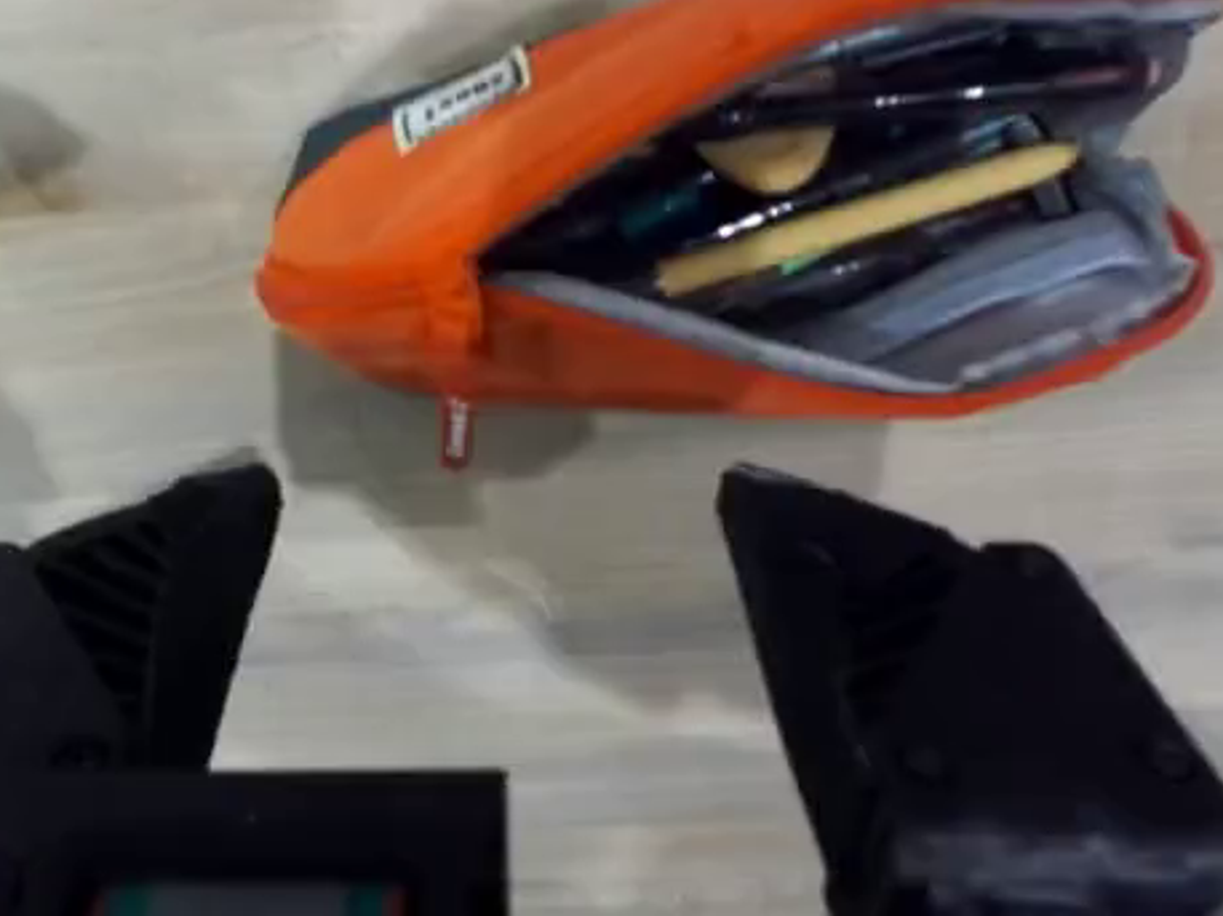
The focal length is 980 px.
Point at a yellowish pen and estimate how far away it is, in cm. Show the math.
Location: (866, 217)
Edge pixels: (659, 281), (1080, 153)
Size in the image = sqrt((1080 - 659)^2 + (281 - 153)^2) = 440 px
True size ≈ 11.3 cm
Distance = focal length * true size / size in the image = 980 * 11.3 / 440 = 25.2 cm
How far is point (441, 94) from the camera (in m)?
0.25
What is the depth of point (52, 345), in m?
0.31
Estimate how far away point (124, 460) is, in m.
0.32
